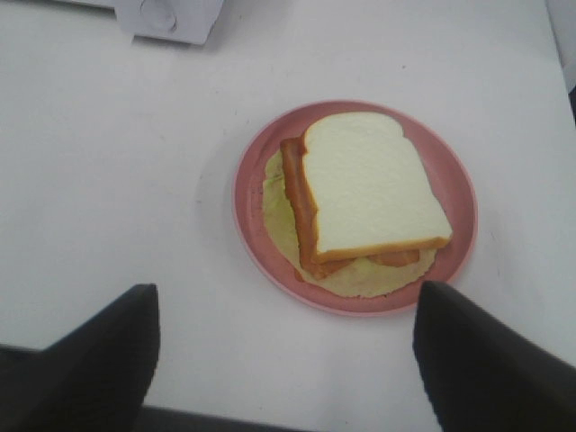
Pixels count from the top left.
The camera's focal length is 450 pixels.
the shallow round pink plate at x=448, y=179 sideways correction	Right: 5.9 inches.
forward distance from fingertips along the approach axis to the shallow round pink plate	11.0 inches.
